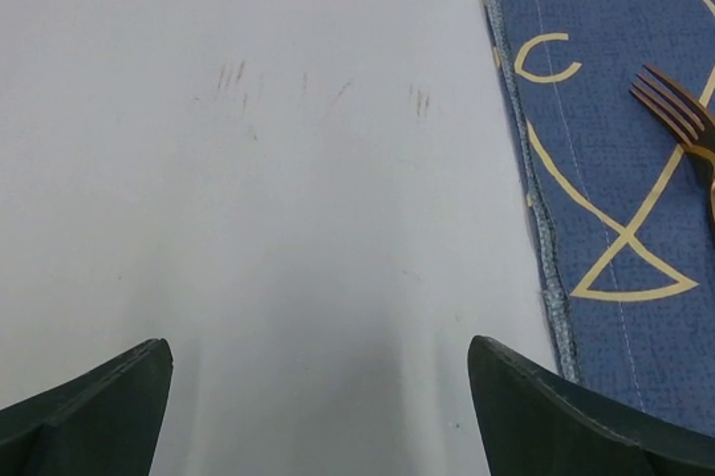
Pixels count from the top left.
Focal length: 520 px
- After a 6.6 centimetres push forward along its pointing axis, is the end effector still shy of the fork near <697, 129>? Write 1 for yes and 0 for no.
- 1
